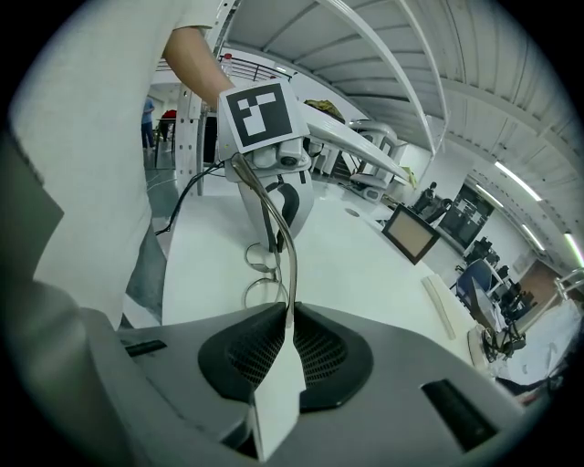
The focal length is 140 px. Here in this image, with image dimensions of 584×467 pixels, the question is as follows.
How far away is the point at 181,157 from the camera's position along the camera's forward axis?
24.3 cm

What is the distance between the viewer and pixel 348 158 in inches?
147.37

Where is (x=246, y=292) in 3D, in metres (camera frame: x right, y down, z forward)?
(-0.054, 0.070, 0.152)

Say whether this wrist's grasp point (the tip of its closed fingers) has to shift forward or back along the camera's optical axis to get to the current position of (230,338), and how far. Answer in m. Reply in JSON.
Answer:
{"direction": "back", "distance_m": 0.056}

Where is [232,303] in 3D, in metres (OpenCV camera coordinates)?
(-0.066, 0.077, 0.135)

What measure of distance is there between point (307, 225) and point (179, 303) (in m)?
0.268

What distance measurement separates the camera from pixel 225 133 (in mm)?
105

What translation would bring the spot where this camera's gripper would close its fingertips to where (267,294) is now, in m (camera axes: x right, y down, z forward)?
(-0.023, 0.021, 0.051)

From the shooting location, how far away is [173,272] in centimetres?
13.7

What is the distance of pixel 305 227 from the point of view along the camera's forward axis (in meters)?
0.303

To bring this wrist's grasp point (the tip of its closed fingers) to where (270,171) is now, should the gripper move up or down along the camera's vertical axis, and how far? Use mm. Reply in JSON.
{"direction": "up", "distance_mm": 125}

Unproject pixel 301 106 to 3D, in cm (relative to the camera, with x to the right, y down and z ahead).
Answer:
(2.4, -33.8, 28.9)

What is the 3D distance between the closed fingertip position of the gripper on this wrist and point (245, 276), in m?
0.081

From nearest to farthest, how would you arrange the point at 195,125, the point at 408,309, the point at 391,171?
the point at 408,309
the point at 195,125
the point at 391,171

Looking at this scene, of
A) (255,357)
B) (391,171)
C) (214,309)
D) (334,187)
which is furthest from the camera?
(334,187)

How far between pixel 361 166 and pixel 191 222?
15.453 feet

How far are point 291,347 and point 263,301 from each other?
58 mm

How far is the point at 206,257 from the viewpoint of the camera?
6.73 inches

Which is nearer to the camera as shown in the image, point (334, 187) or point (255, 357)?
point (255, 357)

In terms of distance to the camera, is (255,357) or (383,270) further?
(383,270)

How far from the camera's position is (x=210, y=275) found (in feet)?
0.500

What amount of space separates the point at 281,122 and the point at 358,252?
27.5 centimetres

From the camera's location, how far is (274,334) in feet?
0.286

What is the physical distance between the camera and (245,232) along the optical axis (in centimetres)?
23.7

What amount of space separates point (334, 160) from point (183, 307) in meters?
4.038

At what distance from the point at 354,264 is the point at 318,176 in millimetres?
3589

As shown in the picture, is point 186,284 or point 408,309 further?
point 408,309
